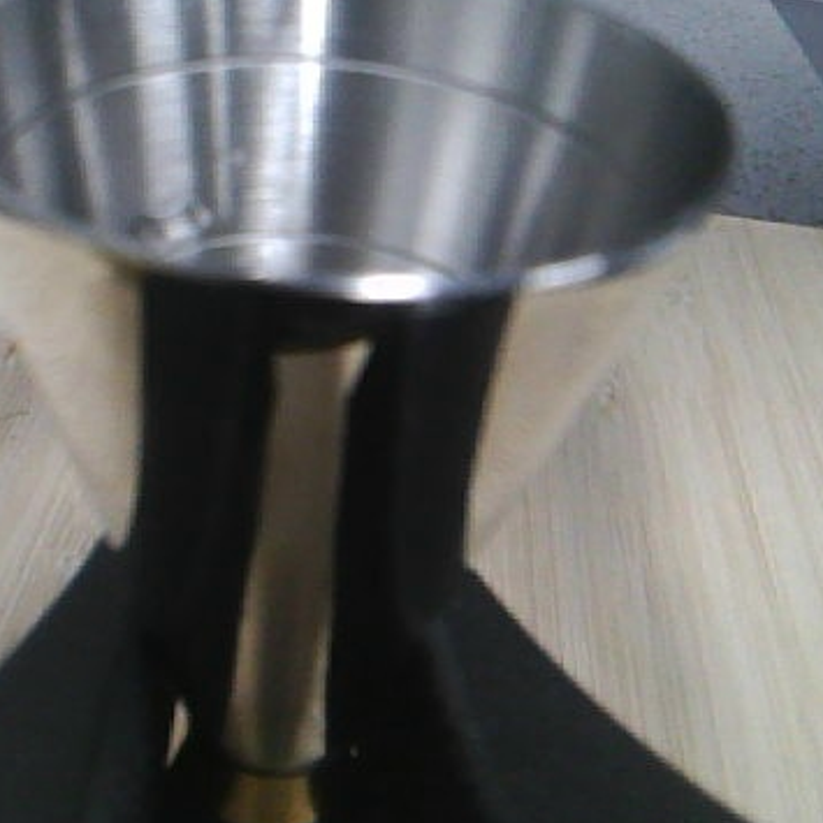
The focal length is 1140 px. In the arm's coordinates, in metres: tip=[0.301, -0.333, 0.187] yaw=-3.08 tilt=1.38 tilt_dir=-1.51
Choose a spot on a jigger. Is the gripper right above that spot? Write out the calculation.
Jigger: at (325, 219)
Spot straight below the gripper: (273, 568)
Offset right in the image ≈ 0.003 m
Offset up in the image ≈ -0.003 m
Image right, in the arm's axes = (cos(yaw), sin(yaw)) = (cos(-3.08), sin(-3.08)) = (-0.998, -0.062)
Image up, in the arm's axes = (-sin(yaw), cos(yaw)) = (0.062, -0.998)
Move = offset right × image right + offset up × image up = 0.003 × (-0.998, -0.062) + (-0.003) × (0.062, -0.998) = (-0.003, 0.003) m
Goal = tip + move = (0.301, -0.333) + (-0.003, 0.003) = (0.298, -0.330) m
Length of the move = √((-0.003)² + 0.003²) = 0.004 m
Lined up (within 0.02 m)? 0.004 < 0.02, so yes
